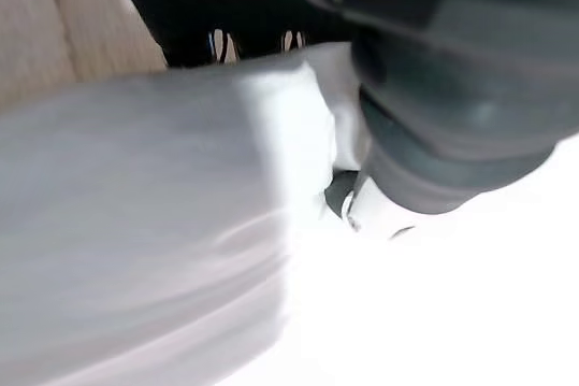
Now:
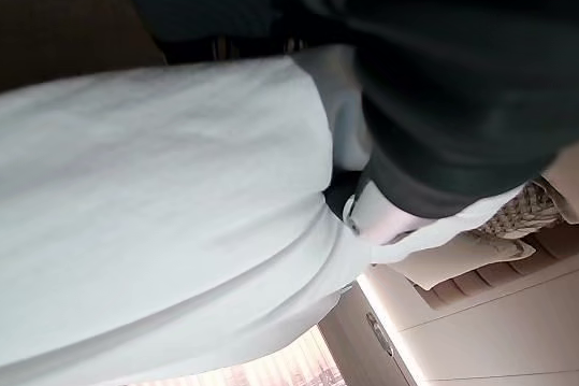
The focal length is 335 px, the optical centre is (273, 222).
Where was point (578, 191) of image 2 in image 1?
out of view
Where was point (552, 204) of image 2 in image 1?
out of view
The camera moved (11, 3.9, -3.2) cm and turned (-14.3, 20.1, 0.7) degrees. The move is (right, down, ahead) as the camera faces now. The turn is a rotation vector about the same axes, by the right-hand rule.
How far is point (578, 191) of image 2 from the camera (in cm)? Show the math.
Same point in image 1: out of view, so can't triangulate
Depth ≈ 95.8 cm
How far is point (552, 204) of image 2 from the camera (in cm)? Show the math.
Same point in image 1: out of view, so can't triangulate
Depth ≈ 101.9 cm
